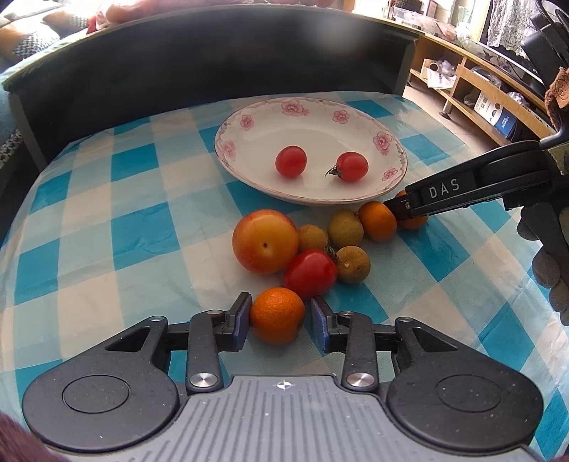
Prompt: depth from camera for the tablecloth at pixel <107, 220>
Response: 7.8 in.

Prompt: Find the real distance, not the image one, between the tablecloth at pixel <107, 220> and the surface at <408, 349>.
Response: 9.4 in.

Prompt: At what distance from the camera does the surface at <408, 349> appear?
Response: 2.9 in.

